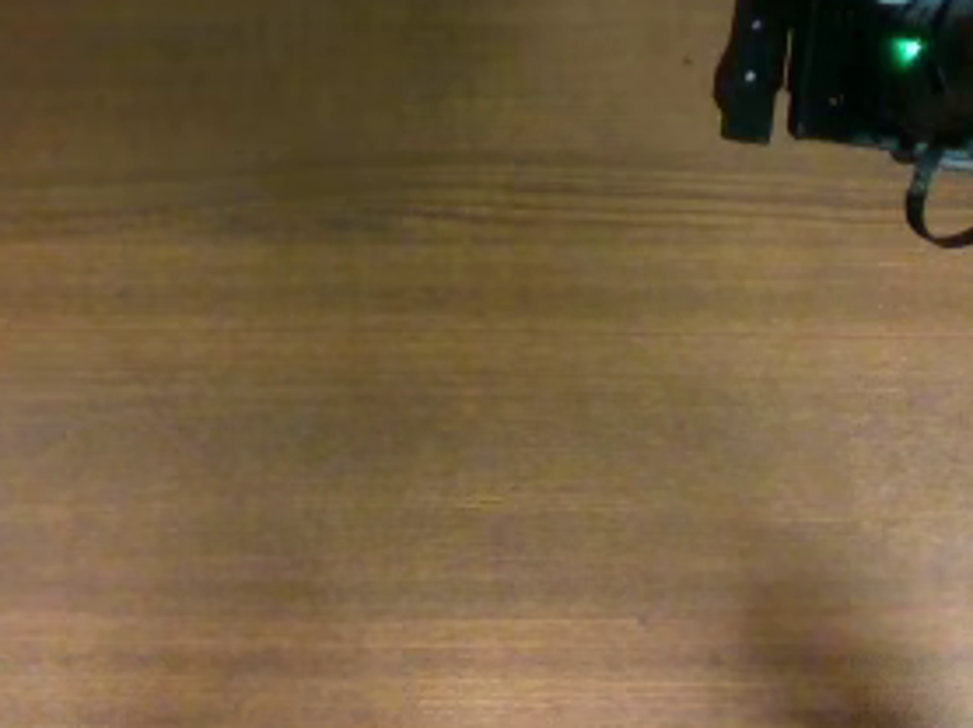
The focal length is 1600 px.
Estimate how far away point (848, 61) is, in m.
0.615
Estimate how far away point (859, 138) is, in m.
0.614
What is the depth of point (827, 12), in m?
0.615
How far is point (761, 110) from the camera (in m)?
0.636
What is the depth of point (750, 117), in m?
0.635
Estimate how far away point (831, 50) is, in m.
0.614
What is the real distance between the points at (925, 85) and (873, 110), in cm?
4.4
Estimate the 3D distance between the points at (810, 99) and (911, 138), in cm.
4.2
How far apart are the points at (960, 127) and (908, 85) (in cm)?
2.4
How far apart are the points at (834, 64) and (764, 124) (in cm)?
3.8
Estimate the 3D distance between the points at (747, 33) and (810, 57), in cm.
2.9
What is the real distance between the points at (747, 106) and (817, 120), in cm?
3.3
